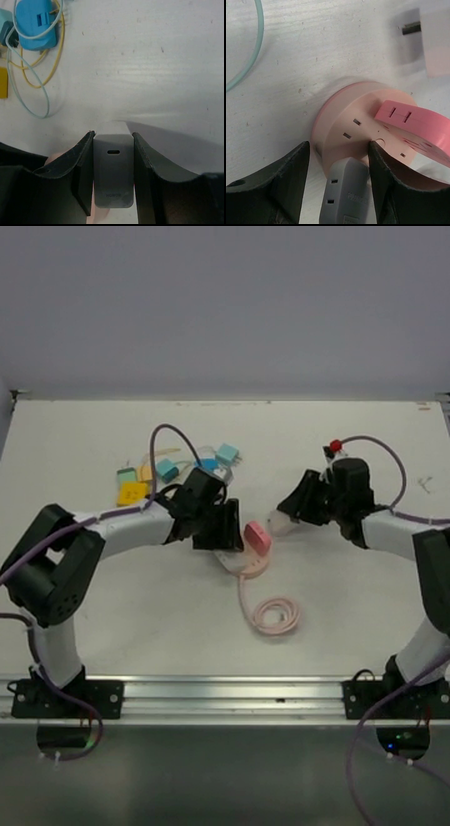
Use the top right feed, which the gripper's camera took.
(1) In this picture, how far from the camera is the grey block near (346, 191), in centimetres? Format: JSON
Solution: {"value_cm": 11.2}
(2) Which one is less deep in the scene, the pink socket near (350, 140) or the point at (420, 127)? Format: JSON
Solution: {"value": "point at (420, 127)"}
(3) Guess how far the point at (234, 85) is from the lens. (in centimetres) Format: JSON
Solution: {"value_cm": 12.1}
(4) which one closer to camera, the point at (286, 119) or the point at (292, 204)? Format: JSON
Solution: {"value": "point at (292, 204)"}
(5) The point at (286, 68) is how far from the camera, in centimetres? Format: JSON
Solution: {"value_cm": 13.1}
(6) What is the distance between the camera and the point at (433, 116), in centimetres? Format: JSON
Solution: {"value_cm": 9.6}
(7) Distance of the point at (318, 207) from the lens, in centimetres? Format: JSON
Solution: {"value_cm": 18.5}
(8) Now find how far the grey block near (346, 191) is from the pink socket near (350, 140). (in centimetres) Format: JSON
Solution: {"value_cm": 3.7}
